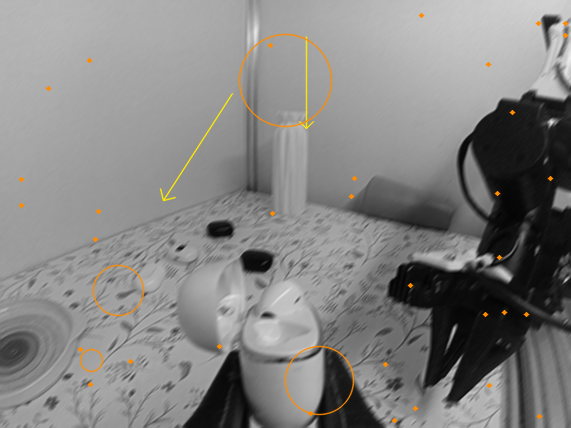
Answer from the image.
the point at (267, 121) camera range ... 88.3 centimetres
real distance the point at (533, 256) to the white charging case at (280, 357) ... 23.5 centimetres
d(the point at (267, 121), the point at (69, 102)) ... 56.5 centimetres
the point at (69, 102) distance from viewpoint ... 44.0 centimetres
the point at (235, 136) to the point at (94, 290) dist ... 59.9 centimetres
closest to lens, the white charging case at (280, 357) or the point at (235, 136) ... The white charging case at (280, 357)
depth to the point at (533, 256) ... 18.4 centimetres
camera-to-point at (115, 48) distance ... 48.6 centimetres
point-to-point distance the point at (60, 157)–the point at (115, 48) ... 24.0 centimetres
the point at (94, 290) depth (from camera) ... 39.3 centimetres
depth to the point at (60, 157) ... 45.1 centimetres
